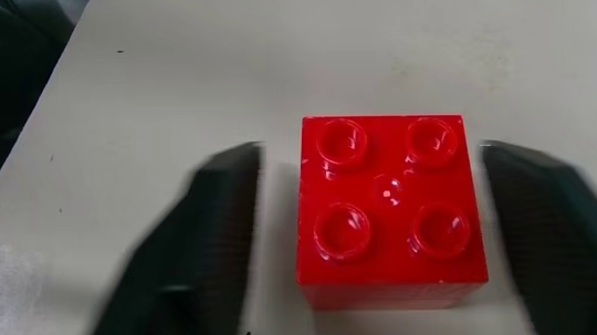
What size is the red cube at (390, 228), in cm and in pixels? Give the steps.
Physical span ~ 3.8 cm
Edge pixels: (389, 116), (392, 307)
Span in the image = sqrt((392 - 389)**2 + (307 - 116)**2) = 191 px
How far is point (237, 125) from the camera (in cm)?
11.8
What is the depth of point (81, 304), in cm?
9.6
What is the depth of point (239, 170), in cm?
8.7
